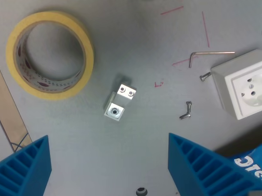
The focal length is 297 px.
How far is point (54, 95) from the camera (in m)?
0.358
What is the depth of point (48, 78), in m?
0.400
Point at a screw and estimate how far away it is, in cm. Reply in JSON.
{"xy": [205, 76], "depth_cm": 40.1}
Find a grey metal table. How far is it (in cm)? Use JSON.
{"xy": [109, 59], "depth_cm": 39.2}
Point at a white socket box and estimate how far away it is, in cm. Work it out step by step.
Pixel: (241, 89)
Opposite edges: (234, 58), (254, 114)
Size in pixels = sqrt((254 - 234)^2 + (114 - 58)^2) = 59 px
Physical size ≈ 7.6 cm
Distance from the camera = focal length * physical size / size in pixels = 297 * 7.6 / 59 = 38.3 cm
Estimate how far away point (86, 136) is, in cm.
43.6
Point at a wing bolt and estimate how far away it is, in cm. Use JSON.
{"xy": [187, 110], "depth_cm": 42.3}
